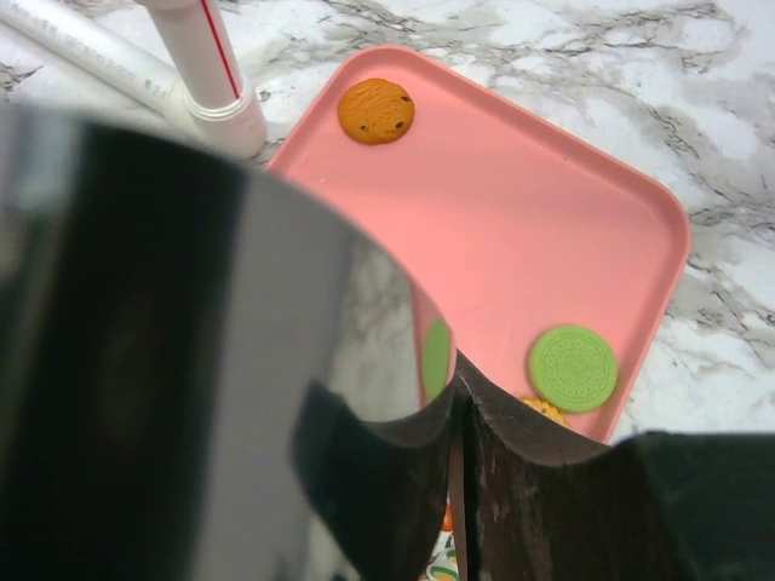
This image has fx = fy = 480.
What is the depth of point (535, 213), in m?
0.267
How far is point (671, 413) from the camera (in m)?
0.249
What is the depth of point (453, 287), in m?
0.255
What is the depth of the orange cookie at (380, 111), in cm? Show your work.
Actual size: about 4.3 cm
Opposite edges: (338, 111), (413, 111)
Size in the image = 413 - 338 = 75 px
Depth = focal length * actual size / size in the image = 480 * 4.3 / 75 = 27.5 cm
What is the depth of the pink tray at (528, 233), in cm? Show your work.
Actual size: about 22.2 cm
Opposite edges: (299, 123), (655, 329)
Size in the image = sqrt((655 - 299)^2 + (329 - 123)^2) = 411 px
Depth = focal length * actual size / size in the image = 480 * 22.2 / 411 = 25.9 cm
